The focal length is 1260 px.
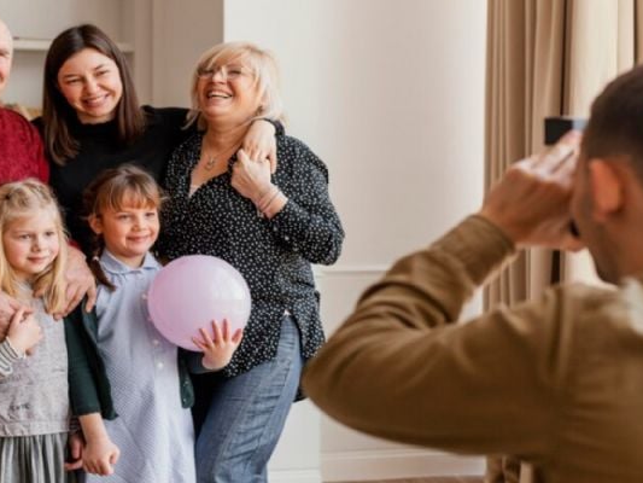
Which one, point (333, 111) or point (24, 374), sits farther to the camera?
point (333, 111)

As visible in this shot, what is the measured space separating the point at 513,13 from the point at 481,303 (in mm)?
1198

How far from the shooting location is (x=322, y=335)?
124 inches

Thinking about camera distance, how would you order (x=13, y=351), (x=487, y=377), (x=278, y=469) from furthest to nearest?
(x=278, y=469), (x=13, y=351), (x=487, y=377)

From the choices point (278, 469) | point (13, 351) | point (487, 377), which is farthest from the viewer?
point (278, 469)

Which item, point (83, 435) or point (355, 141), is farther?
point (355, 141)

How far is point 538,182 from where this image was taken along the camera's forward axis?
1.16 m

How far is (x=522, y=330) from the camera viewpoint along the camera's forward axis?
102cm

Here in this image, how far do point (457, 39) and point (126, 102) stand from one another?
2.47 metres

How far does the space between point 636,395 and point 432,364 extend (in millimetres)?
164

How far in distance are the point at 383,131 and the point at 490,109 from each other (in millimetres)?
582

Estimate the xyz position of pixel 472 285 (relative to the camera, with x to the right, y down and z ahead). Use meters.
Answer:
(0.14, 0.04, 1.15)

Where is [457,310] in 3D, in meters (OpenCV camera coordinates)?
(0.12, 0.06, 1.14)

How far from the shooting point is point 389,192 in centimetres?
518

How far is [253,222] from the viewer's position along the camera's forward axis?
2996 millimetres

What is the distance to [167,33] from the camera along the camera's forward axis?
5.24 metres

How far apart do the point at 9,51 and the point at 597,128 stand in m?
2.02

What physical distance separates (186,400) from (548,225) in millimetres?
1886

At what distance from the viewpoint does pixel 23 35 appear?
5382 mm

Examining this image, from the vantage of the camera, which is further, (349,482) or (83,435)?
(349,482)

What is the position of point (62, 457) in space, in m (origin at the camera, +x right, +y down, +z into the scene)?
(-0.58, 0.48, 2.79)

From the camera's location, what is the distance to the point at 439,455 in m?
5.17

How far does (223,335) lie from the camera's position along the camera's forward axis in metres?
2.84
